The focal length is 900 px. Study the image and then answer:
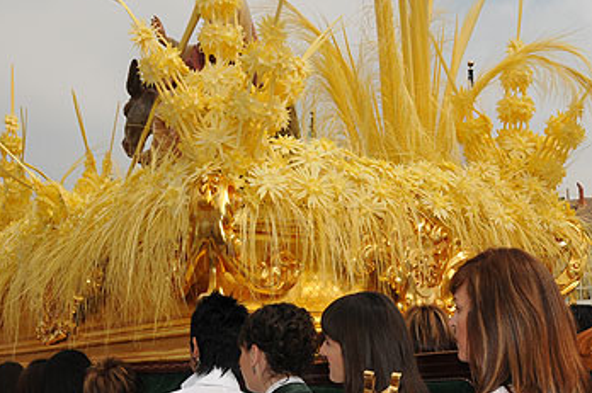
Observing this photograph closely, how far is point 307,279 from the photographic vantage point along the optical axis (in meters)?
3.77

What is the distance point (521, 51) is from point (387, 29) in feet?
2.53

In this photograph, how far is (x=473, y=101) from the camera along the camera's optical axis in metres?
4.93

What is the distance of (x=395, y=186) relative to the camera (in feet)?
13.0

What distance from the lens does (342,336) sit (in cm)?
222

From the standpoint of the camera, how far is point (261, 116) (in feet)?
11.8

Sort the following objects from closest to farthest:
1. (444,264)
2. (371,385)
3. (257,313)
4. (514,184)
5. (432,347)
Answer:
1. (371,385)
2. (257,313)
3. (432,347)
4. (444,264)
5. (514,184)

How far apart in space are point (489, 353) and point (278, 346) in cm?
100

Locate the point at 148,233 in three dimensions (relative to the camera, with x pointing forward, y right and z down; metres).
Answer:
(3.66, -0.60, 0.15)

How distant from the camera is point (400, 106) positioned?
15.2 feet

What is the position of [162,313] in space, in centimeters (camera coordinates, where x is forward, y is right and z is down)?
(389, -58, 51)

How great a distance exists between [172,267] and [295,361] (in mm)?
1157

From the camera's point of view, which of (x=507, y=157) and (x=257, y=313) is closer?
(x=257, y=313)

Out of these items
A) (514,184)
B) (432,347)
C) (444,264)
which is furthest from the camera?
(514,184)

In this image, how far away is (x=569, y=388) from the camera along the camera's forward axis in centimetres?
169

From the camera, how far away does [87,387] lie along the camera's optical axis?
3550 mm

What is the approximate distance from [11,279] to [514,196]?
292 centimetres

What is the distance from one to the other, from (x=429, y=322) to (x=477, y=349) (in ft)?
5.06

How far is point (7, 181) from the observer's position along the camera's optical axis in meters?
5.71

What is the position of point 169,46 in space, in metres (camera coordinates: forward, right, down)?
(3.89, -0.54, -0.64)

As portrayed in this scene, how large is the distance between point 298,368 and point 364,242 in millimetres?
1217

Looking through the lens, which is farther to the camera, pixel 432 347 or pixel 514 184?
pixel 514 184

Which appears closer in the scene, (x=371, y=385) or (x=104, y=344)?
(x=371, y=385)
